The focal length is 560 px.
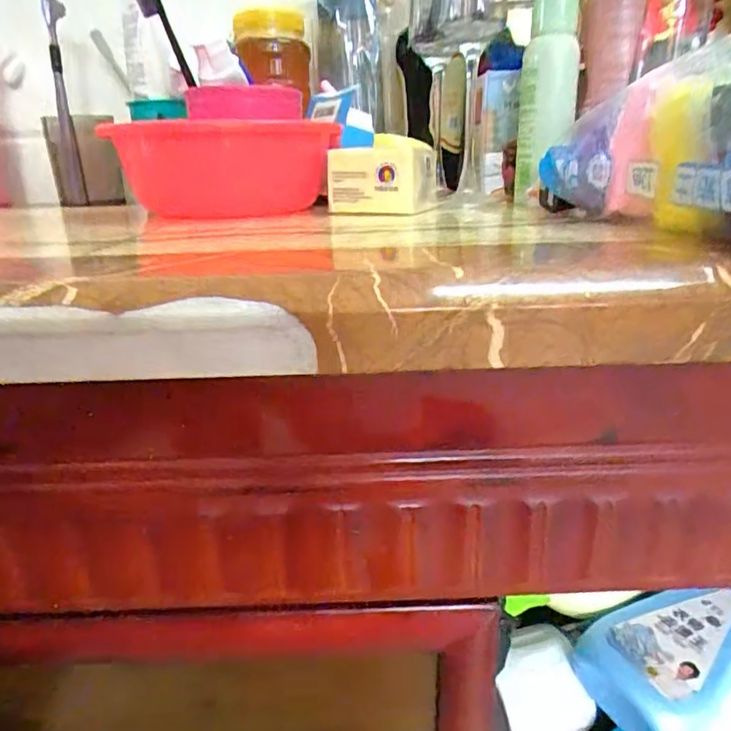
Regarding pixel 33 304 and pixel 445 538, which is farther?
pixel 445 538

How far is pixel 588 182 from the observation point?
365 millimetres

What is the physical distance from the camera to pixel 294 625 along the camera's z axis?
284 millimetres

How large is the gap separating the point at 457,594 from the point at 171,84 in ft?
1.546

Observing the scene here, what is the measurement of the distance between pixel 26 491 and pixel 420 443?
0.171m

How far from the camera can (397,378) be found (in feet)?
0.724

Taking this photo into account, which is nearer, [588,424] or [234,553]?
[588,424]

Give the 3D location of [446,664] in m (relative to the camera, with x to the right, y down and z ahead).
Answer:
(0.043, 0.159, 0.297)

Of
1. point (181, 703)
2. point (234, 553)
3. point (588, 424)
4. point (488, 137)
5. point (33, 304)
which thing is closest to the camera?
point (33, 304)

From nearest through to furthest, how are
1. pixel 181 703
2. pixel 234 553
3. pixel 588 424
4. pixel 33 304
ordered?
pixel 33 304 < pixel 588 424 < pixel 234 553 < pixel 181 703

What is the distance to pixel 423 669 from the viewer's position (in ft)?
0.981

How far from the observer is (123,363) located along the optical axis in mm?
213

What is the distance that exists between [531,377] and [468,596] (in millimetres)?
121

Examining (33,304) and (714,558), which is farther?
(714,558)

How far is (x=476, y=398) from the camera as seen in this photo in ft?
0.748

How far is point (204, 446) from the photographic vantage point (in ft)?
0.774

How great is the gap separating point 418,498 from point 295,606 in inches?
3.43

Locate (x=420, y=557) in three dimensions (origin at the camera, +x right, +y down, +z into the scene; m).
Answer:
(0.026, 0.091, 0.266)

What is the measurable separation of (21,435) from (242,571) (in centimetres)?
11.3

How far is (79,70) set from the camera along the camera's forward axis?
0.579 m

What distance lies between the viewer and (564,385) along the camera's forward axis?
0.226 metres

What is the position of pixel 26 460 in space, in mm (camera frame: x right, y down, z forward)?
(-141, 40, 234)

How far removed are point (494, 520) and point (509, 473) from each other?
0.027m
